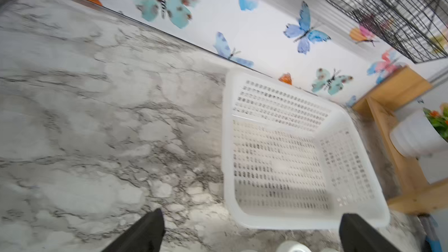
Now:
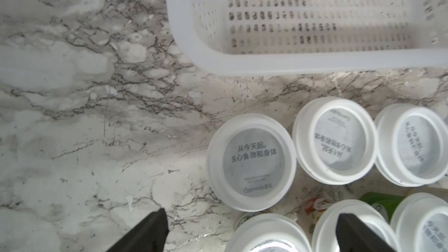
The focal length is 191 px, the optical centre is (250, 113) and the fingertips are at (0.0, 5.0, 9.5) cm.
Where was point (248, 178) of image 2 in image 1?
out of view
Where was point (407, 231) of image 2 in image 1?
out of view
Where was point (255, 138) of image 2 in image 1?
out of view
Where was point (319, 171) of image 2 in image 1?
out of view
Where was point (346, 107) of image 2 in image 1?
[302, 250]
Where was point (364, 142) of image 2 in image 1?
out of view
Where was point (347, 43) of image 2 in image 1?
[295, 199]
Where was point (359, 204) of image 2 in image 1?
out of view
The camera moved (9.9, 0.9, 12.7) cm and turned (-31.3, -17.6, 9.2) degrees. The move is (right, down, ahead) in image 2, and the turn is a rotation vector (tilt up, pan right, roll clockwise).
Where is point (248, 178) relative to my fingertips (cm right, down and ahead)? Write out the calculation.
In image 1: out of view, so can't triangulate
Depth ≈ 15.4 cm
Right of the camera ≈ -0.2 cm
Down from the camera ≈ 4.9 cm
From the fingertips = (right, down, depth) - fingertips = (-0.2, 4.9, 15.4) - (0.0, 5.0, 9.5) = (-0.2, -0.1, 5.9) cm
Between the fingers? no
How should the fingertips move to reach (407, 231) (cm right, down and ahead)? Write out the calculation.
In image 1: out of view, so can't triangulate
Depth ≈ 15.7 cm
Right of the camera ≈ 12.9 cm
Down from the camera ≈ 9.1 cm
From the fingertips = (right, down, depth) - fingertips = (12.9, 9.1, 15.7) - (0.0, 5.0, 9.5) = (12.9, 4.1, 6.2) cm
Between the fingers? no
